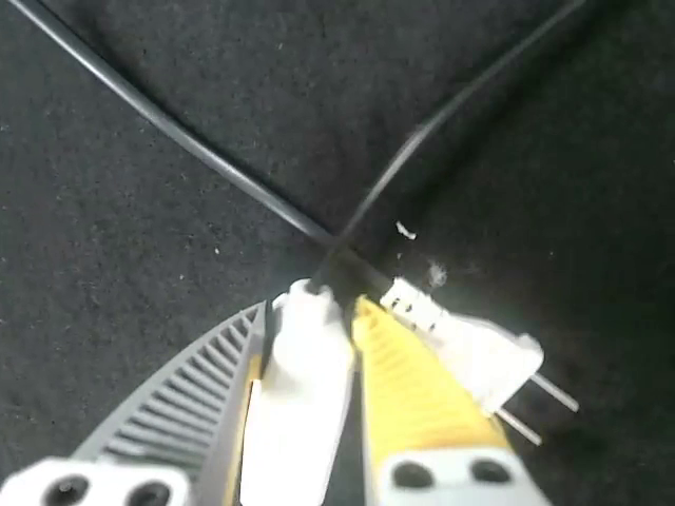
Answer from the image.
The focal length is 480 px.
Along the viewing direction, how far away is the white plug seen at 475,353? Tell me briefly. Looks like 0.111m.
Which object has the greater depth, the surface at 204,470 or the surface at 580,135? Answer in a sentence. The more distant is the surface at 580,135.
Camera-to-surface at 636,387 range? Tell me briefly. 0.115m from the camera.
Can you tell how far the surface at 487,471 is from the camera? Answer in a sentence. It's roughly 0.076m from the lens.
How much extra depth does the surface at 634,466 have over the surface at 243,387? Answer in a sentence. The surface at 634,466 sits 0.021m further back.
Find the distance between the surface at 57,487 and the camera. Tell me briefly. 0.068m.
